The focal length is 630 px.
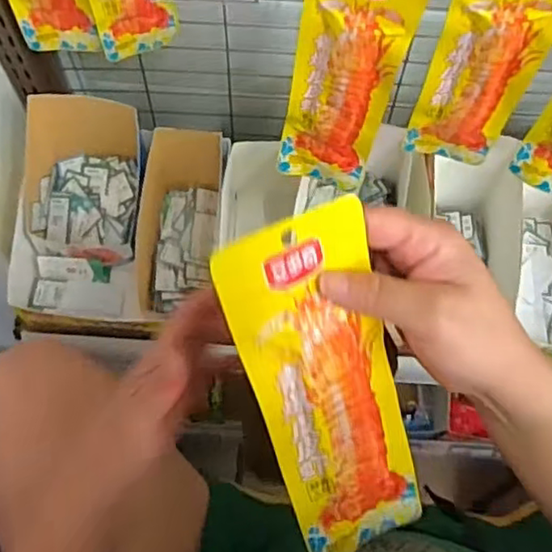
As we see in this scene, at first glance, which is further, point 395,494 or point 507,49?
point 507,49

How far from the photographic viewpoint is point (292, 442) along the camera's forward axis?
1.098 ft

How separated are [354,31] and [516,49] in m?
0.12

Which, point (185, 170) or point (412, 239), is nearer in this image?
point (412, 239)

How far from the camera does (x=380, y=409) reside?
0.35m

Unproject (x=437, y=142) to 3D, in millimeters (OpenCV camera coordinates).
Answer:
(144, -120, 556)

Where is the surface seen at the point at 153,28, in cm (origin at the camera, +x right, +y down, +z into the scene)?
(-11.6, -23.6, 58.7)

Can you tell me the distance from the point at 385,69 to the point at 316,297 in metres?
0.20

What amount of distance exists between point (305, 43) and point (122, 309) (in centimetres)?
39.0

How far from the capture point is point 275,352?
0.30 metres

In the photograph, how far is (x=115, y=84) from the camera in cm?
78.5

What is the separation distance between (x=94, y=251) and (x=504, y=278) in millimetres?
448

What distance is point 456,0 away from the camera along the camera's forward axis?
40.8 centimetres

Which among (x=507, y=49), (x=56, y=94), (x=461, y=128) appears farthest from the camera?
(x=56, y=94)

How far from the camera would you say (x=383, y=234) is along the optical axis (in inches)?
11.52

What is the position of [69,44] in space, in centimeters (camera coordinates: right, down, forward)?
(-20.0, -22.5, 59.9)

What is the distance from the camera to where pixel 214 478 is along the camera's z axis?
0.62 metres

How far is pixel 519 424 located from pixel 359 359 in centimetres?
8.3

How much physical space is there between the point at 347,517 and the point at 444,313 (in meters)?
0.16

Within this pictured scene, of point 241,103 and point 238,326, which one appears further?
point 241,103

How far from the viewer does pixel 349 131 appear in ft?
1.62

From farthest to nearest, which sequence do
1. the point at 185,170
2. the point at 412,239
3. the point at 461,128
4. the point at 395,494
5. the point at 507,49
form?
the point at 185,170 > the point at 461,128 > the point at 507,49 > the point at 395,494 > the point at 412,239

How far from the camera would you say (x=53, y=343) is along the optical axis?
0.56 metres
